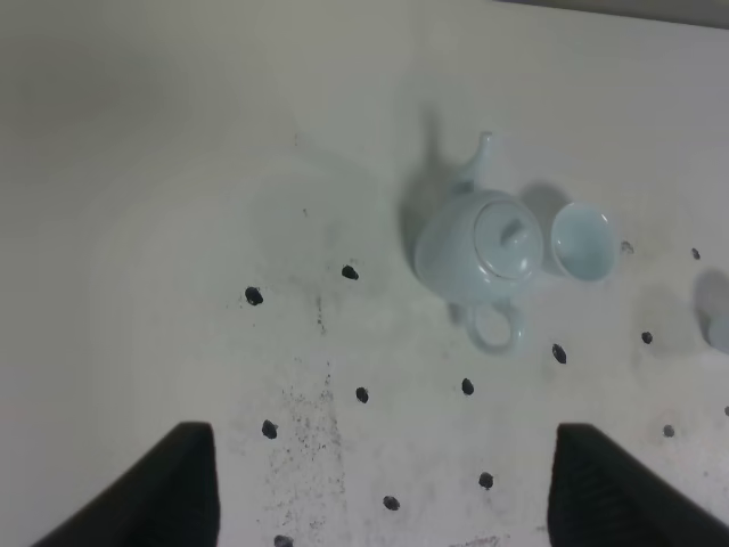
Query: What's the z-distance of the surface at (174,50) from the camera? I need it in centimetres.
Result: 41.0 centimetres.
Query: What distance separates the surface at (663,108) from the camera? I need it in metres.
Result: 0.591 metres.
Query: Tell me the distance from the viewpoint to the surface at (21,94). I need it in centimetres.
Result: 37.0 centimetres.
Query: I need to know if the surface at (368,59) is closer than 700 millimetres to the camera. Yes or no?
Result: Yes.
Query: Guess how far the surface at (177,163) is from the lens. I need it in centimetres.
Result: 40.0 centimetres.
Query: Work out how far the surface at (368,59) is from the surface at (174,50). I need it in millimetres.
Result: 129 millimetres.
